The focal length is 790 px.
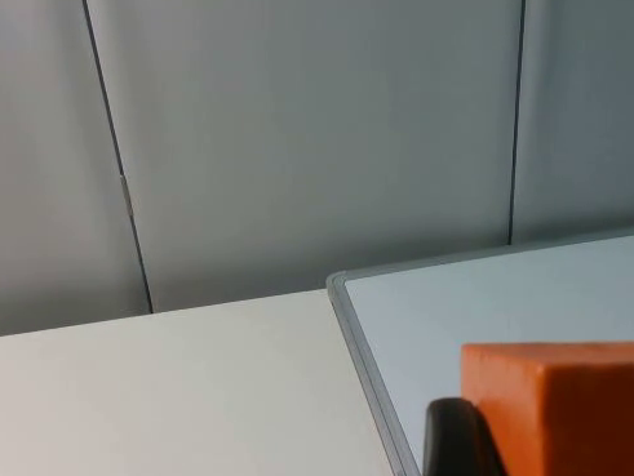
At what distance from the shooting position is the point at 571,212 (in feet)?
2.867

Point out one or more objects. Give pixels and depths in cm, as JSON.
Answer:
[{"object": "grey partition wall", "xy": [323, 99], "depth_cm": 77.5}, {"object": "orange cube", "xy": [619, 428], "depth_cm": 9.3}]

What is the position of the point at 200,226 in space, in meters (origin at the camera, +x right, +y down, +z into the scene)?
(-0.120, -0.012, 0.828)

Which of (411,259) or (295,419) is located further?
(411,259)

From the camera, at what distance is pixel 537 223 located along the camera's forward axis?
0.875 meters

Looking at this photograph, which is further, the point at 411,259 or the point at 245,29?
the point at 411,259

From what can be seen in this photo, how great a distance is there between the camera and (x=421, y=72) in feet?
2.535

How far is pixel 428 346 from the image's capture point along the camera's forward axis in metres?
0.712

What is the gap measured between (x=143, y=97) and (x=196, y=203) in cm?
12.1

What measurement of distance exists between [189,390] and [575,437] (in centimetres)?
63.1

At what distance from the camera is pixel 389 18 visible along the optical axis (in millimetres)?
743

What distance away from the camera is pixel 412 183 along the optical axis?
0.832 m

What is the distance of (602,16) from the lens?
76.5cm

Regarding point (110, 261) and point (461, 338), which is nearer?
point (461, 338)

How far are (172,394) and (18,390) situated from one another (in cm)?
14.1

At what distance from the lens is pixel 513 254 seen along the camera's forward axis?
84.3cm

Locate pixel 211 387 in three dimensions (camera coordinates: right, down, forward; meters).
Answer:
(-0.092, 0.131, 0.700)

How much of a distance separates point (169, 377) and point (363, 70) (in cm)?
34.0
